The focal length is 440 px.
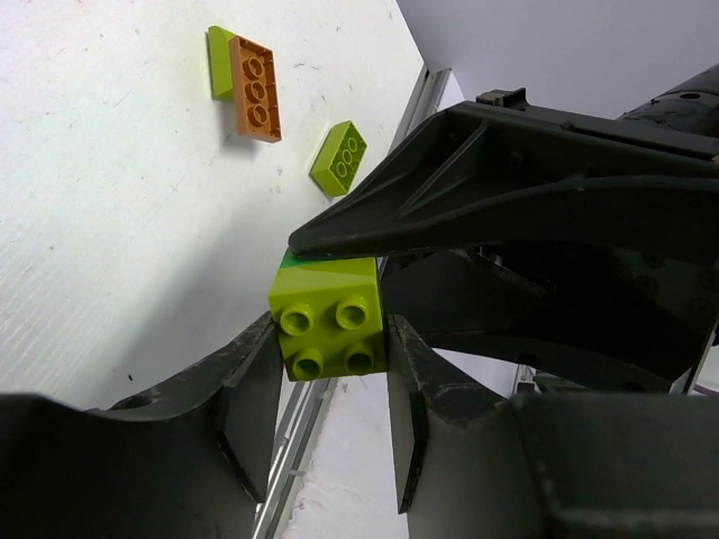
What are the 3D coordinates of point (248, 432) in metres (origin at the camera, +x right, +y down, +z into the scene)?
(-0.022, 0.034, 0.094)

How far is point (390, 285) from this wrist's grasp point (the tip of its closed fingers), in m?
0.042

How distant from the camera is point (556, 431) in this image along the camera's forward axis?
3.2cm

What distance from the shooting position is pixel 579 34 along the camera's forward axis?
0.563 metres

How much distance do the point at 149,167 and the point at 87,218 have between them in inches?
1.97

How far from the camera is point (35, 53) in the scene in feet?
0.715

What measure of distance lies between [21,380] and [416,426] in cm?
21.3

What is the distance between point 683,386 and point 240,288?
256 mm

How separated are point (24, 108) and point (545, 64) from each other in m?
0.619

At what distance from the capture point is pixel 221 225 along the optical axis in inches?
11.96

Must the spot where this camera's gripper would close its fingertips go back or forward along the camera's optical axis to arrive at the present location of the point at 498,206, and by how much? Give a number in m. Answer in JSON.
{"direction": "back", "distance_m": 0.025}

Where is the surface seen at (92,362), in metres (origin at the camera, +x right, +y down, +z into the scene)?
(-0.136, 0.046, 0.230)

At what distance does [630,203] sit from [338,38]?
1.302 ft

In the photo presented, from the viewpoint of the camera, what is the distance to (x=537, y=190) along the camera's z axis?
0.391 feet

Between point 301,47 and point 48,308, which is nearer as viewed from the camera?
point 48,308

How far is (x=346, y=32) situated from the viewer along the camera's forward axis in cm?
44.4

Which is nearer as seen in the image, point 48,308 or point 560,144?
point 560,144

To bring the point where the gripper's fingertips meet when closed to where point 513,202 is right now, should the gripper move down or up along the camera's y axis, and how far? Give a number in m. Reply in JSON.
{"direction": "up", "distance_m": 0.037}

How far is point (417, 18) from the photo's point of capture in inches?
23.58

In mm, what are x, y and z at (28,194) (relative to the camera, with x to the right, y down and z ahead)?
(-156, -38, 212)

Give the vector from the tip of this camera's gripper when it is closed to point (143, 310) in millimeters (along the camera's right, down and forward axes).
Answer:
(-115, 4, 105)

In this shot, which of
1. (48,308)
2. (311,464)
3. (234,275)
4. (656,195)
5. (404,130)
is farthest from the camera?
(404,130)

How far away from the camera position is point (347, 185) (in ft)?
1.289

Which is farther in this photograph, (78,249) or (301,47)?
(301,47)

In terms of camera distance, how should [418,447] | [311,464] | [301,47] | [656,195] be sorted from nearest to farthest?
1. [418,447]
2. [656,195]
3. [311,464]
4. [301,47]

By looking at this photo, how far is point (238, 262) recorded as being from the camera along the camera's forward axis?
314mm

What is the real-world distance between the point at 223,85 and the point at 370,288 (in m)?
0.238
